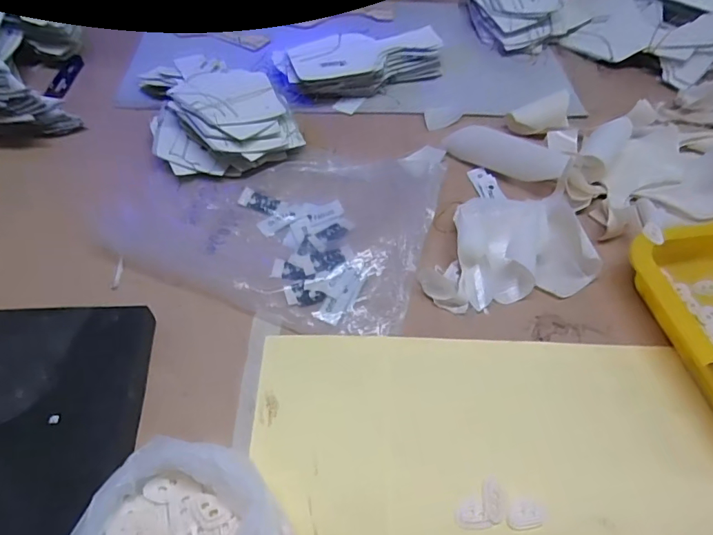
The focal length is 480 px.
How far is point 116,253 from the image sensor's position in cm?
42.6

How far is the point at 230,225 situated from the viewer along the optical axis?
450 mm

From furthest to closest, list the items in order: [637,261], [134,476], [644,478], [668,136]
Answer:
1. [668,136]
2. [637,261]
3. [644,478]
4. [134,476]

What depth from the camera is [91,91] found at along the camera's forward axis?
0.557m

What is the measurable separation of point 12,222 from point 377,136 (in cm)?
36.5

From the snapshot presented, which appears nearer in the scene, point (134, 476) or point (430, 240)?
point (134, 476)

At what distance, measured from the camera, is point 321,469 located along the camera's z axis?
12.83 inches

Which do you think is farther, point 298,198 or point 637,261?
point 298,198

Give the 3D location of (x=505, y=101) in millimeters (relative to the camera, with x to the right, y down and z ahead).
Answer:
(184, -206, 595)

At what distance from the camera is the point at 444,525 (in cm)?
30.4

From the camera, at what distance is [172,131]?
495 millimetres

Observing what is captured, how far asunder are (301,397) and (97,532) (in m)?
0.146

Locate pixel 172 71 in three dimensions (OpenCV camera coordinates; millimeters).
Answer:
(-217, -230, 565)

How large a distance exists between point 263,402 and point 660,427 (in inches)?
11.52

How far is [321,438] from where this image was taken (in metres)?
0.339

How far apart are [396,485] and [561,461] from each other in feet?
0.389

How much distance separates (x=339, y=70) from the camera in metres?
0.554

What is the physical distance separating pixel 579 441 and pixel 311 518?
19.6 centimetres

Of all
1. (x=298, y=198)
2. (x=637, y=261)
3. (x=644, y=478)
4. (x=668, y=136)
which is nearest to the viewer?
(x=644, y=478)

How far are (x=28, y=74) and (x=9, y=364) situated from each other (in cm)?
41.6

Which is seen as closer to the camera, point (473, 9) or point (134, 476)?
point (134, 476)

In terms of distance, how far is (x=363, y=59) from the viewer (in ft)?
1.878

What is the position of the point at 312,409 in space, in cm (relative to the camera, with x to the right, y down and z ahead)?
(-3.3, 10.4, 35.2)
